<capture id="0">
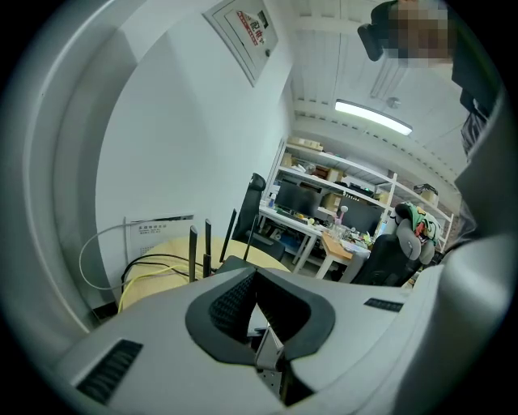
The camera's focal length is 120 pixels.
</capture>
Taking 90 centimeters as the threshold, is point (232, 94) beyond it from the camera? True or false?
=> false
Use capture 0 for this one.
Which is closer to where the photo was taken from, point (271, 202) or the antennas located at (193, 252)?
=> The antennas located at (193, 252) is nearer.
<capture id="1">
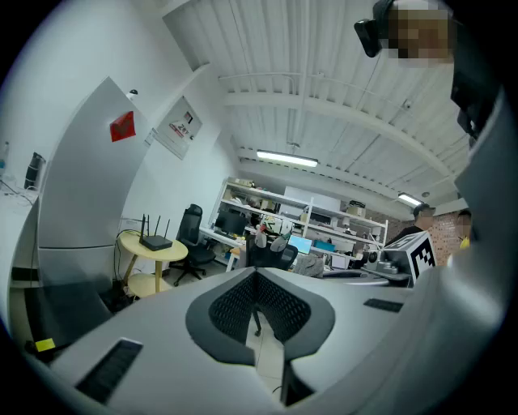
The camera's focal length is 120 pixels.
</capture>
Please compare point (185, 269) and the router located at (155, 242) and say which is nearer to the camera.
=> I'd say the router located at (155, 242).
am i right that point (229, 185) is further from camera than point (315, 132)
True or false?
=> true
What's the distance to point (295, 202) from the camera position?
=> Its depth is about 258.3 centimeters.
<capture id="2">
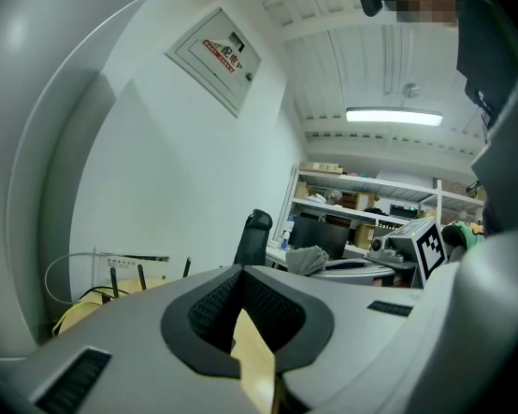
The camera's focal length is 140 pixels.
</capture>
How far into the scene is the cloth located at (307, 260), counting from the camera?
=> It's roughly 16.5 centimeters from the lens.
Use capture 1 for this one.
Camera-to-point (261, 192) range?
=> Approximately 263.6 centimeters.
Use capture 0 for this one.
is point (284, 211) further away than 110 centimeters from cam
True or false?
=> true
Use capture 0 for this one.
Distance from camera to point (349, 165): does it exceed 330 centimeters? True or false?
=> false
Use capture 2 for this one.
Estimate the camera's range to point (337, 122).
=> 197.4 centimeters from the camera.
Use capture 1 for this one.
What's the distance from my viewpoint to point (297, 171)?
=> Around 323.6 centimeters.
